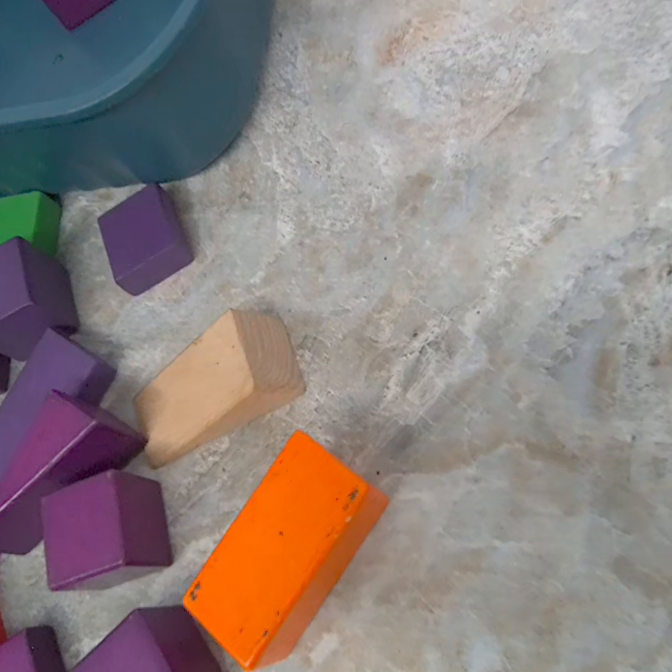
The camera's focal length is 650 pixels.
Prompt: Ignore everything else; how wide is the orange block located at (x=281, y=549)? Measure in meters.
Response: 0.038 meters

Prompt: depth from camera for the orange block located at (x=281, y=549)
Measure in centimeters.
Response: 20.9 centimeters

